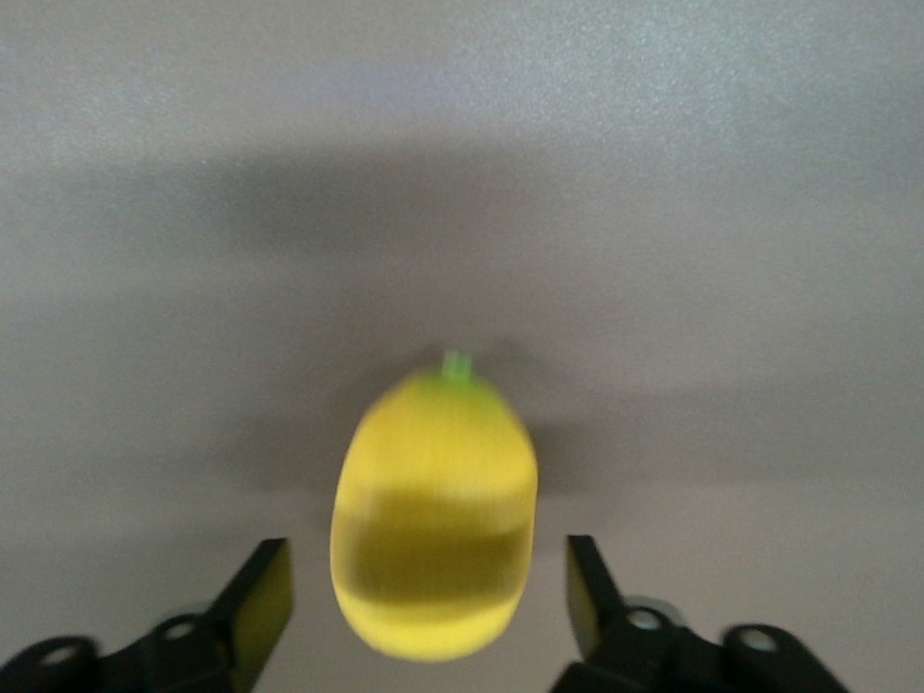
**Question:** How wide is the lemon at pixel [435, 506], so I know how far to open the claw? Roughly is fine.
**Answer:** Around 6 centimeters, I'd say.

